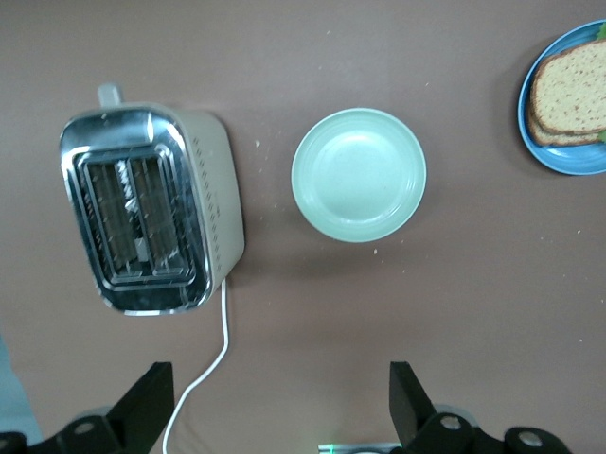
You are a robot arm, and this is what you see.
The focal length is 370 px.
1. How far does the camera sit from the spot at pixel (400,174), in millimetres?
Its depth is about 553 mm.
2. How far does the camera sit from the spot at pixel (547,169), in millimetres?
Its depth is about 543 mm.
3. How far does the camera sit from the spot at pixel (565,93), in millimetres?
Its depth is about 477 mm.
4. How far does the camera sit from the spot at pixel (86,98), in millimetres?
Its depth is about 572 mm.
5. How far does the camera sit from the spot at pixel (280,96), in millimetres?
Its depth is about 548 mm.
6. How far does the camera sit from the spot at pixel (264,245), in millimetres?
Its depth is about 612 mm.
